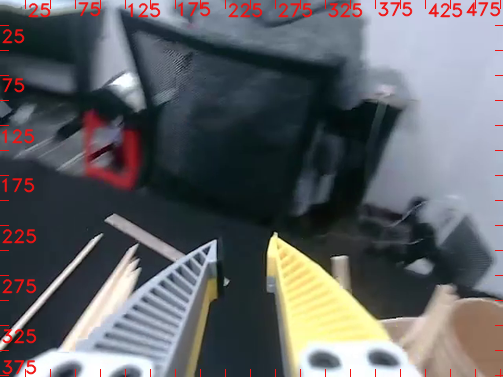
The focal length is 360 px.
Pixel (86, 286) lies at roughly 38 cm from the camera.
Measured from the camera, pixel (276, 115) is 74 cm away.
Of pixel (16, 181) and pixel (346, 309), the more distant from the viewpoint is pixel (16, 181).
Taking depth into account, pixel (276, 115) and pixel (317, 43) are 16 cm apart.
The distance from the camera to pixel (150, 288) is 10 cm.
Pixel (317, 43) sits 67 cm from the camera.
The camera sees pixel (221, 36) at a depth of 68 cm.
